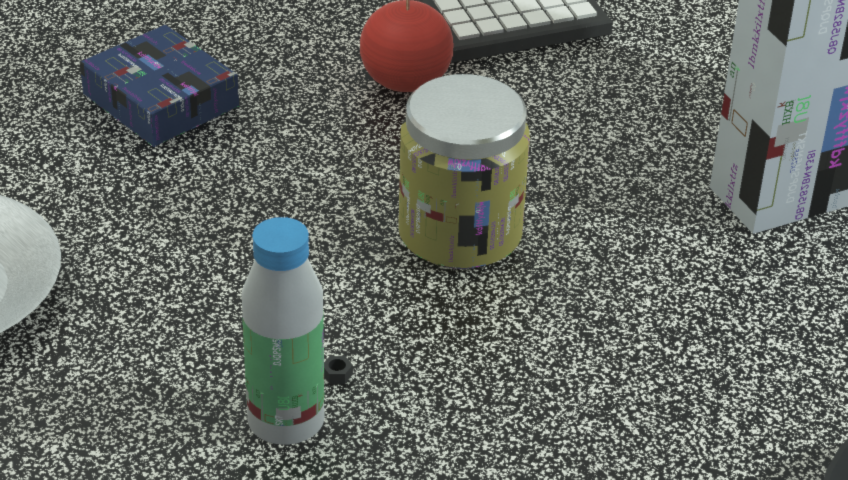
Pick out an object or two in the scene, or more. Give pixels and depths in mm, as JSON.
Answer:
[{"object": "jar", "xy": [463, 171], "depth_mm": 1132}, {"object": "bottle", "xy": [283, 335], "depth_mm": 1010}]

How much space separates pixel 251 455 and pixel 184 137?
312mm

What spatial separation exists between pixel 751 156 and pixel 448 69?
26.5cm

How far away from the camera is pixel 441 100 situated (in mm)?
1155

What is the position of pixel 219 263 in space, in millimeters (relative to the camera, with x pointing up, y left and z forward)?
(-15, 131, 1187)

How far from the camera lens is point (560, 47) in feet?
4.566

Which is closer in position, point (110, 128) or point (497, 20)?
point (110, 128)

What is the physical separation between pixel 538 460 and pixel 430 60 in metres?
0.358

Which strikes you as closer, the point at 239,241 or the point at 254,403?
the point at 254,403

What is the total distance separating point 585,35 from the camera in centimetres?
139.7

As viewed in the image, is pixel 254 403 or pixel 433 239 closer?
pixel 254 403

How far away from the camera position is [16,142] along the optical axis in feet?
4.205

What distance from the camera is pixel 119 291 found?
1.163 metres

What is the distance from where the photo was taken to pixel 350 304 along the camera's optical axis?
1.160m

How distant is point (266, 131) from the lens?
1.299 meters

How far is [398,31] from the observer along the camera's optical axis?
130.0 cm

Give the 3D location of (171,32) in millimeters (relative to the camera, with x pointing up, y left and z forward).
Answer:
(150, 183, 1341)

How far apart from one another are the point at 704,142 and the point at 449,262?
235 millimetres
